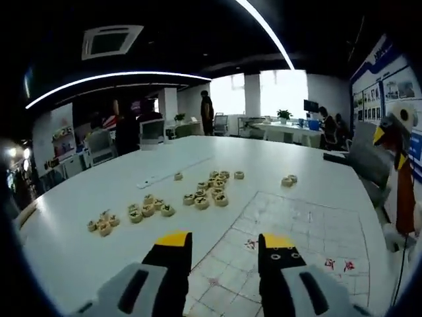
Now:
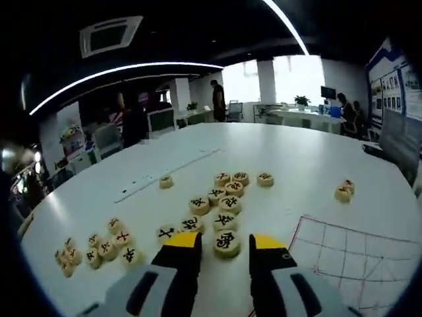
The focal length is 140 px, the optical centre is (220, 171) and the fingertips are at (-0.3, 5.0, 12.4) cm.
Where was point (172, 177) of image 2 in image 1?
[173, 179]
